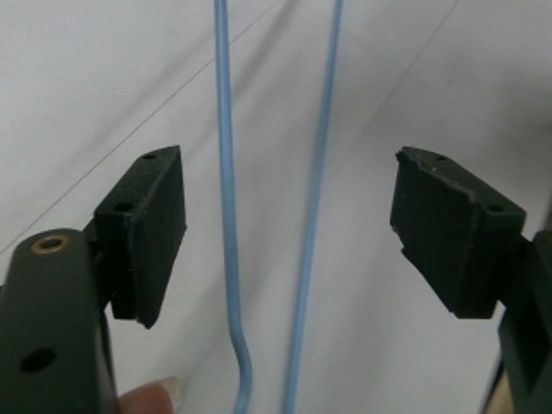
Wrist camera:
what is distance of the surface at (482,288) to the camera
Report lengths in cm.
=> about 8.4cm
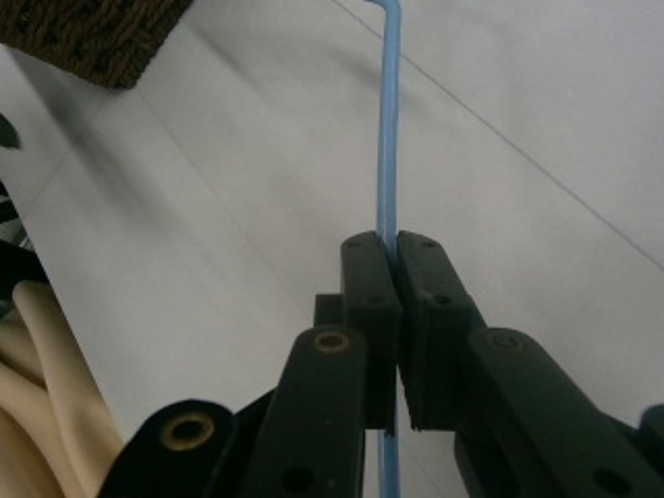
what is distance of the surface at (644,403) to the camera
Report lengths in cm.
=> about 11.8cm
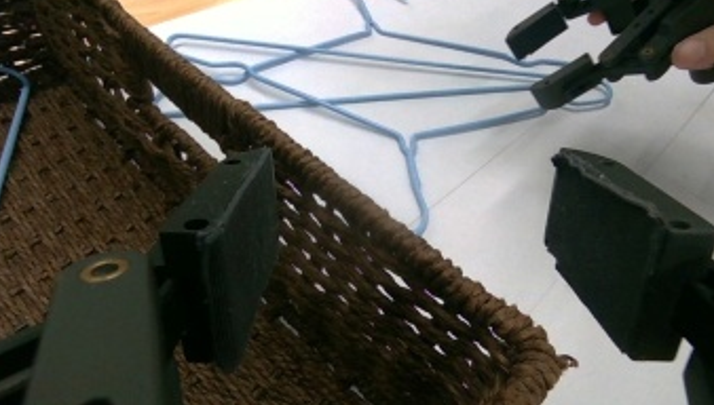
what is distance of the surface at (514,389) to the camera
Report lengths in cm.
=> about 11.2cm
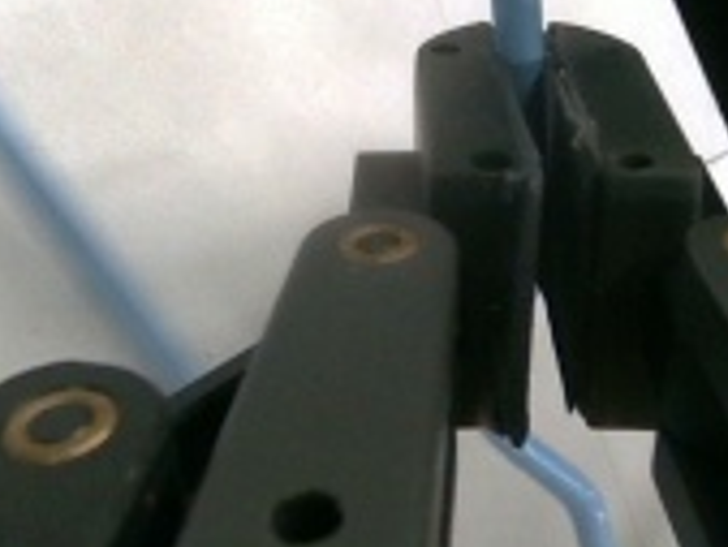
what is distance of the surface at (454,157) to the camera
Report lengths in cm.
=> about 8.7cm
